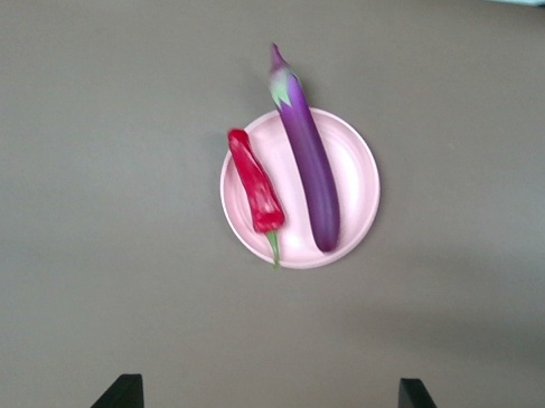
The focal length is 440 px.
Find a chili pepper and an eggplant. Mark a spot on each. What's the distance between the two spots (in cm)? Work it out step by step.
Chili pepper: at (266, 211), depth ≈ 53.6 cm
Eggplant: at (287, 92), depth ≈ 50.3 cm
Gap in the image plane ≈ 13.9 cm
Depth gap = 53.6 - 50.3 = 3.3 cm
Total distance = √(gap in the image plane² + depth gap²) = √(13.9² + 3.3²) = 14.3 cm
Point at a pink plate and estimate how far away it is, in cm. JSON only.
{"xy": [351, 159], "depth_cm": 55.1}
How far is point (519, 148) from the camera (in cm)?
54.3
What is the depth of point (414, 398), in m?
0.133
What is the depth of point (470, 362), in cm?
56.0
